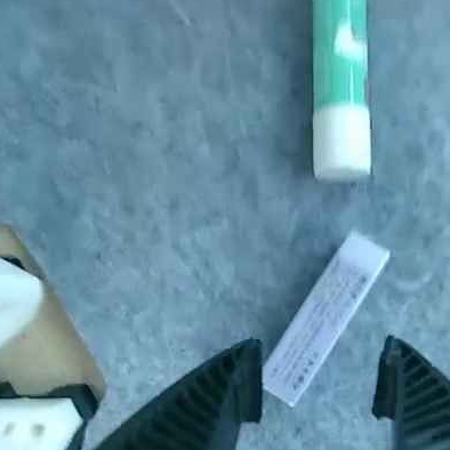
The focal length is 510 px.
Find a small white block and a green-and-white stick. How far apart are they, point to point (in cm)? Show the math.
Small white block: pixel (326, 319), depth ≈ 16.9 cm
Green-and-white stick: pixel (342, 50), depth ≈ 17.8 cm
Difference in the image plane ≈ 9.2 cm
Depth difference = 17.8 - 16.9 = 0.9 cm
Straight-line distance = √(difference in the image plane² + depth difference²) = √(9.2² + 0.9²) = 9.2 cm
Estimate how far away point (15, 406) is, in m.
0.174
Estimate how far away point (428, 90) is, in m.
0.192
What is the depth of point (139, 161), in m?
0.193
